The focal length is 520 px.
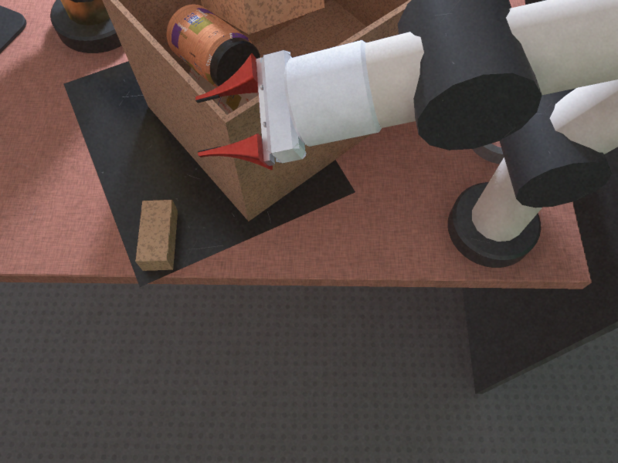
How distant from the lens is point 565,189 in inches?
20.44

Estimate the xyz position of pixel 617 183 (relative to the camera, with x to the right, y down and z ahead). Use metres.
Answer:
(0.485, -0.076, 0.812)

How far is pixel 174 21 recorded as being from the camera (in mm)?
648

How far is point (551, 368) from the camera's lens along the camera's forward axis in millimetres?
1531

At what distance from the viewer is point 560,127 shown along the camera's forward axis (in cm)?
48.8

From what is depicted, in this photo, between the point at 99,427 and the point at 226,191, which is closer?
the point at 226,191

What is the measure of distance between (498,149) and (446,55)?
1.389 ft

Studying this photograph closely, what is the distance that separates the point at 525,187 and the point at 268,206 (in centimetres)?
34.6

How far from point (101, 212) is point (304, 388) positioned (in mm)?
962

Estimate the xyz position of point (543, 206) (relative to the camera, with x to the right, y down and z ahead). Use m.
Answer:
(0.250, -0.027, 0.550)

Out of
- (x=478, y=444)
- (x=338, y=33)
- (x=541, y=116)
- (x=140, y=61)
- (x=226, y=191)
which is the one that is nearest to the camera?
(x=541, y=116)

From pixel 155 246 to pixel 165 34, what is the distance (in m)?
0.30

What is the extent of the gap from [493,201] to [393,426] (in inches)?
40.70

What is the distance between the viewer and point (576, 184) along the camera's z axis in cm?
51.2

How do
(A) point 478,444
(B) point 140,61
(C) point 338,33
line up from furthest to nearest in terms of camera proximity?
1. (A) point 478,444
2. (C) point 338,33
3. (B) point 140,61

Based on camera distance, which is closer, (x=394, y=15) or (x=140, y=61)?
(x=394, y=15)

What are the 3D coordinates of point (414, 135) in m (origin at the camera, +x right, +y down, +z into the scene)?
(0.159, -0.145, 0.780)

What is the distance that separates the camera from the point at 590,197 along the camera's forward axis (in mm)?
891

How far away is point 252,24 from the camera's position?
60.6 centimetres

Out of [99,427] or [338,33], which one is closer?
[338,33]

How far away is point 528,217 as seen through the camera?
0.61 meters

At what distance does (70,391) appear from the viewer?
1503 millimetres

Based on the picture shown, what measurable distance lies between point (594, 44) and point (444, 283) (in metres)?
0.39
